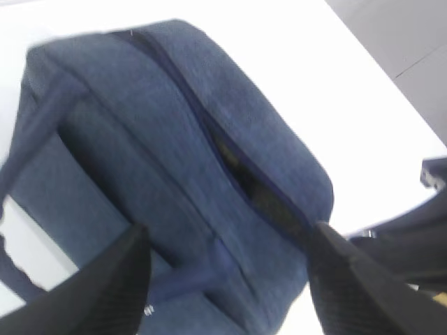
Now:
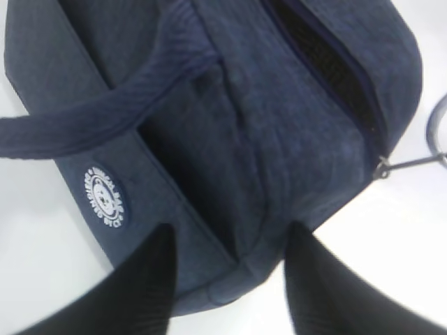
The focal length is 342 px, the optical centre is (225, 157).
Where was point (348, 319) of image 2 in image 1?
on the gripper
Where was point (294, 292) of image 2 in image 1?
on the gripper
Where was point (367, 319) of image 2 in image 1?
on the gripper
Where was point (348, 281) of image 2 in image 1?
on the gripper
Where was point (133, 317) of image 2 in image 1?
on the gripper
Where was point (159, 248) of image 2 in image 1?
on the gripper
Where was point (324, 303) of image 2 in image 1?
on the gripper
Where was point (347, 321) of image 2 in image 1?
on the gripper
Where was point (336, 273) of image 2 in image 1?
on the gripper
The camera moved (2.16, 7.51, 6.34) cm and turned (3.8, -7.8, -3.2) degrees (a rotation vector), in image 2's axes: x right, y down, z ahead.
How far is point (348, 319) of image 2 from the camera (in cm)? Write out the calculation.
Match in image 1: it moves with the camera, so can't triangulate
Estimated depth ≈ 6.6 cm
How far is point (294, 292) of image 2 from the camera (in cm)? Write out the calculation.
Match in image 1: it moves with the camera, so can't triangulate
Estimated depth ≈ 10.4 cm
